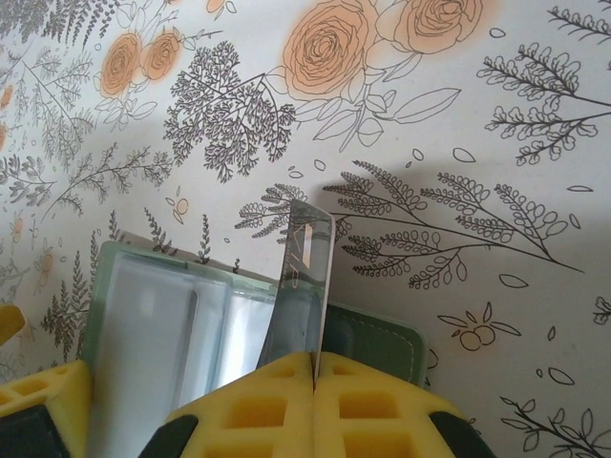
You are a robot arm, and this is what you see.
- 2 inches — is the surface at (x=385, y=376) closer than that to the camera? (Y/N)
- N
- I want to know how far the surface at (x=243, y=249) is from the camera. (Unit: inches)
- 5.7 inches
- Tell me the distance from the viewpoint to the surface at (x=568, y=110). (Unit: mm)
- 94 millimeters
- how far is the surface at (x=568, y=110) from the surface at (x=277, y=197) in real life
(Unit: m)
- 0.092 meters
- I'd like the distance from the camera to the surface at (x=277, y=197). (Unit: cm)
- 14.0 centimeters
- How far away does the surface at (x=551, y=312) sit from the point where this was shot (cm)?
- 8.9 centimeters
